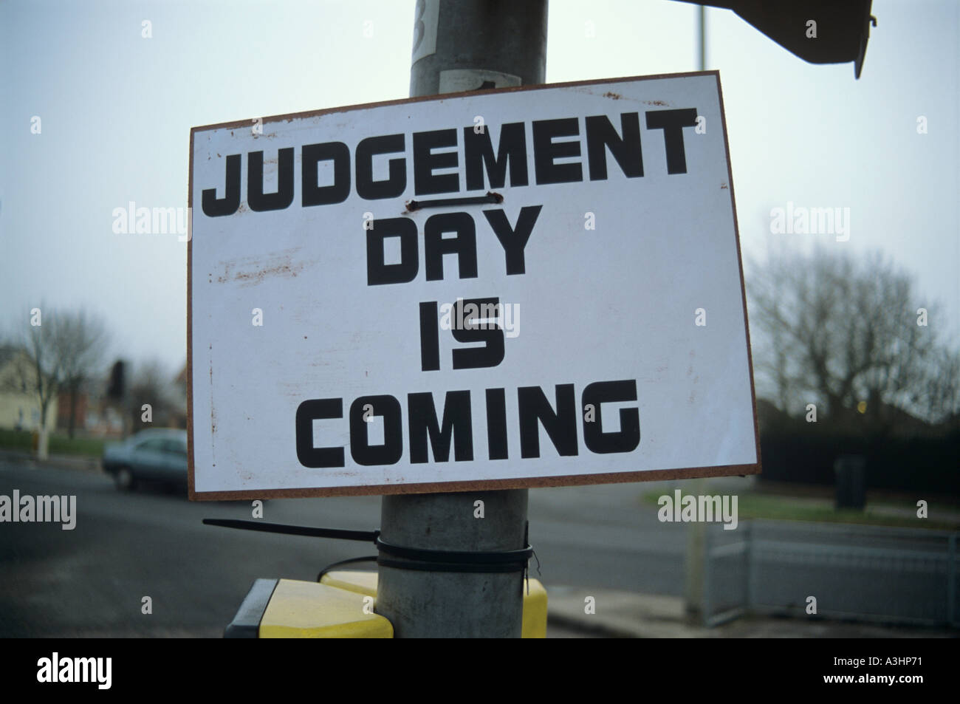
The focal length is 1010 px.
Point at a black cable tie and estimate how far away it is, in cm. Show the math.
Position in the image: (453, 558)
Endpoints: (378, 558), (528, 560)
Span in the image = √((528 − 378)² + (560 − 558)²) = 150 px
Real span ≈ 11.3 cm
Distance from the camera = focal length × real span ÷ span in the image = 1010 × 11.3 ÷ 150 = 76.1 cm
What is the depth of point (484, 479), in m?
0.76
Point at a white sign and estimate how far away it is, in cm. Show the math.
Position in the image: (469, 295)
Endpoints: (192, 322), (738, 268)
Span in the image = √((738 − 192)² + (322 − 268)²) = 549 px
Real span ≈ 42.6 cm
Distance from the camera = focal length × real span ÷ span in the image = 1010 × 42.6 ÷ 549 = 78.4 cm
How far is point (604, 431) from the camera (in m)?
0.77
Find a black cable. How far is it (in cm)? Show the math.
Position in the image: (296, 530)
Endpoints: (204, 521), (378, 536)
Span in the image = √((378 − 204)² + (536 − 521)²) = 175 px
Real span ≈ 14.2 cm
Distance from the camera = focal length × real span ÷ span in the image = 1010 × 14.2 ÷ 175 = 82.0 cm
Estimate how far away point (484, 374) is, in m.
0.77
